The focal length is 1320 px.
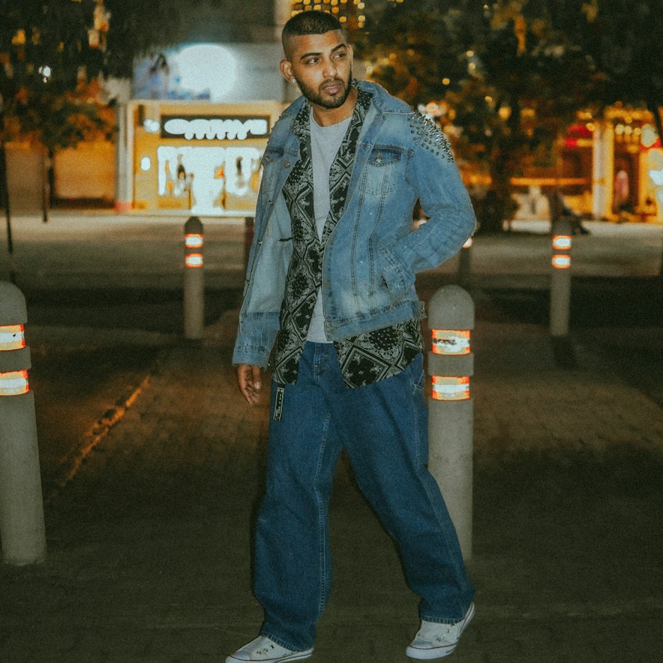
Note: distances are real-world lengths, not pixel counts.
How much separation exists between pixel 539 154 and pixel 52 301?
2101cm

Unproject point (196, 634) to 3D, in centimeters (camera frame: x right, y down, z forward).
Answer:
(-48, 108, 470)

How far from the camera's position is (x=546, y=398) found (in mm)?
9704

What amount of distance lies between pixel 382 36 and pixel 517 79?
15.9ft

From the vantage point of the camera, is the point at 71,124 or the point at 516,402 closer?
the point at 516,402

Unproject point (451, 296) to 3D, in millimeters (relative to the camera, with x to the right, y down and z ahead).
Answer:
(465, -135, 5117)

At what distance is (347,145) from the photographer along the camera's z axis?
4122 millimetres

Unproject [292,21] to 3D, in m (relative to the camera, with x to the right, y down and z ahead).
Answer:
(-0.12, -0.97, 4.14)

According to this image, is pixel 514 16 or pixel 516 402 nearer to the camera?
pixel 516 402

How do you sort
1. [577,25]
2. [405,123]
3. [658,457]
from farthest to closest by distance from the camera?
[577,25], [658,457], [405,123]

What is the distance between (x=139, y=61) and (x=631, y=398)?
256 inches

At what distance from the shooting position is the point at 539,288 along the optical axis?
61.9ft

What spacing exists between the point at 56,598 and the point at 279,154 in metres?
2.03

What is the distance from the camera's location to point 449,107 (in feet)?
107

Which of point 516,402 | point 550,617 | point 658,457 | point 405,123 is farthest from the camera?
point 516,402

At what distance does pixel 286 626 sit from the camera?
14.3ft

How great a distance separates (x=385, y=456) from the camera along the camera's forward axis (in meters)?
4.20

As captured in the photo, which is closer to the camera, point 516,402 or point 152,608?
point 152,608

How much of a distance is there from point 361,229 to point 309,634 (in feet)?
4.50

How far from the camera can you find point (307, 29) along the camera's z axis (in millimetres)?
4082

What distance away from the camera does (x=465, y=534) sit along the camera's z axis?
17.9 ft

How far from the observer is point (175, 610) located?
4.96 metres

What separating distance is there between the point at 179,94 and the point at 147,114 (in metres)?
2.20
